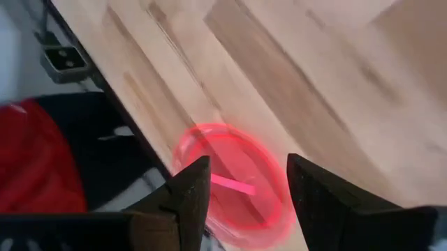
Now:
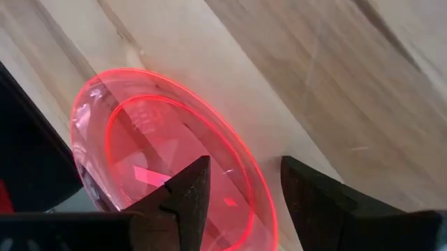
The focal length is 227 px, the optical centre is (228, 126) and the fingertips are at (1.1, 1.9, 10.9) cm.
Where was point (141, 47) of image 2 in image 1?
[222, 110]
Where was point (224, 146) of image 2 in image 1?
[264, 161]
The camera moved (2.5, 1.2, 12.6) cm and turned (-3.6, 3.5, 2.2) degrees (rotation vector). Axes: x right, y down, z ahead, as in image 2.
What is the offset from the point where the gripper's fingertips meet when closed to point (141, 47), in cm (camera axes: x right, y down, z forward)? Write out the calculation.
In image 1: (222, 110)
Lens distortion: small
Corrected for the turn = (222, 110) rotated by (3.6, -3.5, -2.2) degrees = (207, 96)
Disparity in x = 207 - 141 = 66 px
Pixels from centre = 207 - 228 = -21 px
Depth = (focal length * move right - pixels from centre * move ahead) / disparity = (227 * 2.5 - (-21) * 12.6) / 66 = (567.5 - (-264.6)) / 66 = 832.1 / 66 = 12.6 cm
Right of the camera = (x - centre x) * depth / focal length = (141 - 228) * 12.6 / 227 = -4.8 cm
Down from the camera = (y - centre y) * depth / focal length = (47 - 126) * 12.6 / 227 = -4.4 cm
Offset = (right, down, depth) - fingertips = (-4.8, -4.4, 12.6) - (1.1, 1.9, 10.9) = (-5.9, -6.3, 1.7) cm
Would closing now pinch that exact spot? no
